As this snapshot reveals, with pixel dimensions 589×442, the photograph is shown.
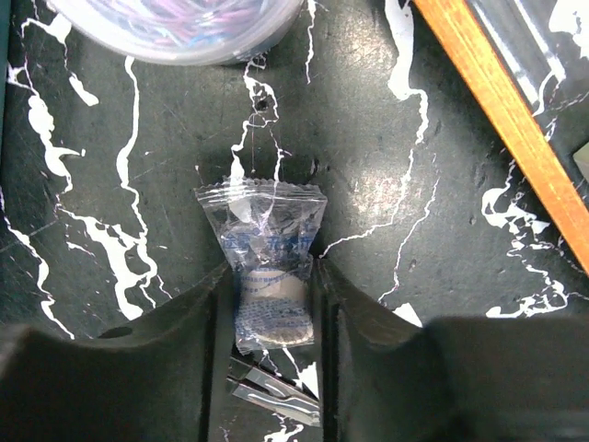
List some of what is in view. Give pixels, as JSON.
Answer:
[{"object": "clear lidded tub", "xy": [176, 22]}, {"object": "clear packet", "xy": [265, 231]}]

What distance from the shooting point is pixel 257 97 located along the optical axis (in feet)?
0.408

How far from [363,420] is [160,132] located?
11.1cm

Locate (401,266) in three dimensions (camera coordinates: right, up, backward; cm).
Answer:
(4.5, -1.8, -15.1)

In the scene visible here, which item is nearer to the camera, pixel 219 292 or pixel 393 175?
pixel 219 292

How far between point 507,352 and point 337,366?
58mm

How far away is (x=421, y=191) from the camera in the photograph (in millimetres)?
138

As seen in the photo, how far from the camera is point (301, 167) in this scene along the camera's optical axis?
0.134 m

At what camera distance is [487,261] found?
5.90 inches

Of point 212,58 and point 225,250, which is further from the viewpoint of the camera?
point 225,250

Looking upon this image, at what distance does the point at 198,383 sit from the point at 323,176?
0.084m

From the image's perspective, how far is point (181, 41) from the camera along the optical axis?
0.245 ft

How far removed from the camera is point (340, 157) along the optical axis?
13.3cm

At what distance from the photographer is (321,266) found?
0.427ft

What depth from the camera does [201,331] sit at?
0.082 m

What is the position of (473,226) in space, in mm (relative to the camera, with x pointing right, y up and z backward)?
(71, -1, -143)

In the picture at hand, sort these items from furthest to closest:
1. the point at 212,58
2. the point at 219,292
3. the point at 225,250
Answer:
the point at 225,250 > the point at 219,292 > the point at 212,58

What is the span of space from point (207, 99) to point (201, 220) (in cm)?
4.6
